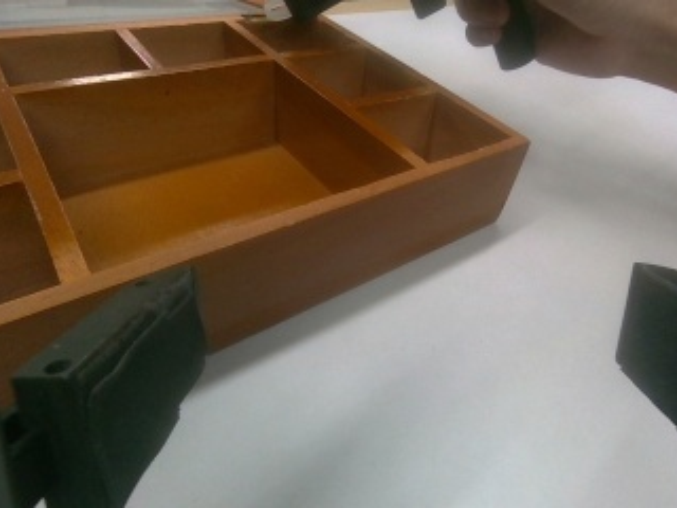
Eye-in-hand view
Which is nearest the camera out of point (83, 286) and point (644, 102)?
I'd say point (83, 286).
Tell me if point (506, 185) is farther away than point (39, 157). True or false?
true
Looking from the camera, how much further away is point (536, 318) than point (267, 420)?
It's 4.4 cm farther away.
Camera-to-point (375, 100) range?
22.8 cm, roughly.
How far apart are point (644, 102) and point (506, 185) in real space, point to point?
My estimate is 27.5 cm.
